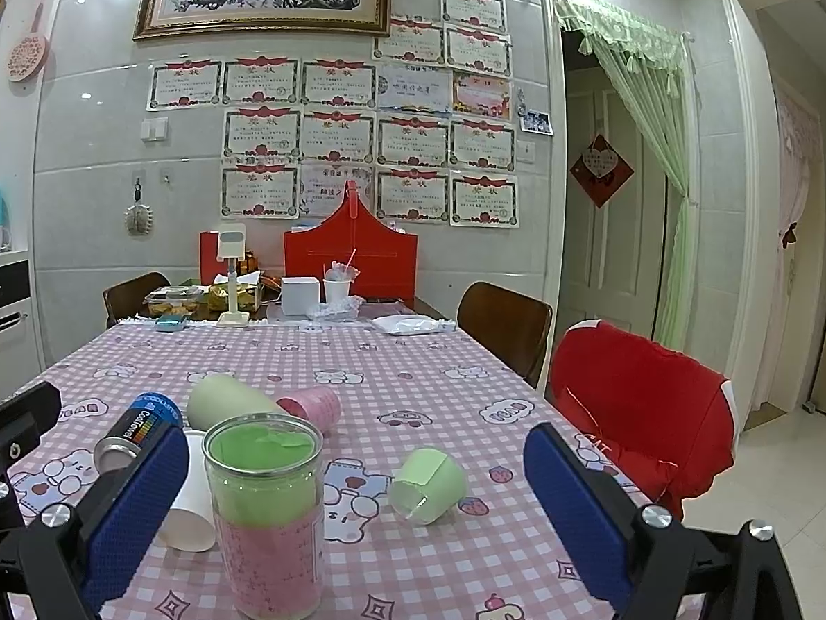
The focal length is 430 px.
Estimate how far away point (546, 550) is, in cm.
29.7
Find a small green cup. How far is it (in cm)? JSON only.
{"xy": [425, 480], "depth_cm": 33.0}
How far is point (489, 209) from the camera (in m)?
1.55
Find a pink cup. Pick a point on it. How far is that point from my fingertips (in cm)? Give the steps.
Where the fingertips would meet: pixel (358, 425), depth ≈ 12.9 cm
Pink cup: pixel (313, 407), depth ≈ 47.4 cm
Ahead = object depth - fingertip depth = 47.4 - 12.9 = 34.5 cm
Right of the fingertips ≈ -4.8 cm
Down from the fingertips ≈ 7.6 cm
Distance = sqrt(ahead^2 + right^2 + down^2) = sqrt(34.5^2 + (-4.8)^2 + 7.6^2) = 35.7 cm
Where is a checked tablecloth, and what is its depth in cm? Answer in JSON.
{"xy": [425, 584], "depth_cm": 27.1}
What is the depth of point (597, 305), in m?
2.24
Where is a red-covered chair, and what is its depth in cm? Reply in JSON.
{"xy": [643, 409], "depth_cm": 59.2}
